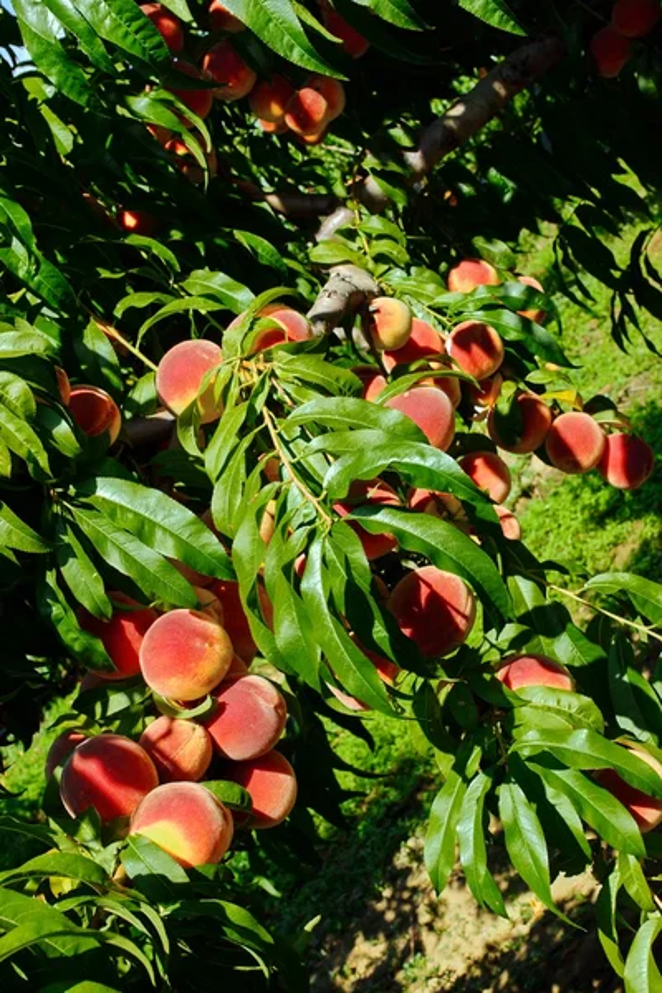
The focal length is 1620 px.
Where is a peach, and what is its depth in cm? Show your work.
Pixel: (186, 823)
Endpoints: (141, 803), (230, 843)
Size in pixels = sqrt((230 - 141)^2 + (843 - 803)^2) = 98 px
Actual size: about 6.9 cm
Depth = focal length * actual size / size in pixels = 1620 * 6.9 / 98 = 114.1 cm
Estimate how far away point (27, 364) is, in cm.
117.4
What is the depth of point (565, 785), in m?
1.129
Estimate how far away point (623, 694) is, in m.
1.272
